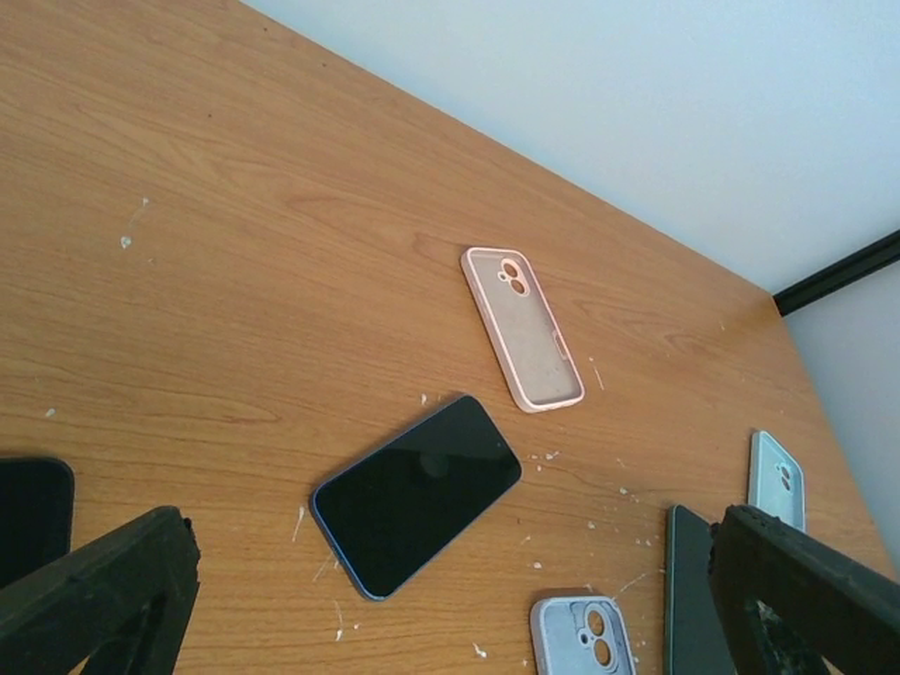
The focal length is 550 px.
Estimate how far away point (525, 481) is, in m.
0.399
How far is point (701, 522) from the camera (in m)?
0.483
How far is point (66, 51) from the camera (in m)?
0.349
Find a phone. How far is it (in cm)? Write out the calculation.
Location: (388, 512)
Endpoints: (385, 445), (449, 541)
Span in the image = sqrt((449 - 385)^2 + (541 - 445)^2) = 115 px
Real span: about 6.9 cm
Distance from the camera = focal length * real span / span in the image = 550 * 6.9 / 115 = 33.0 cm
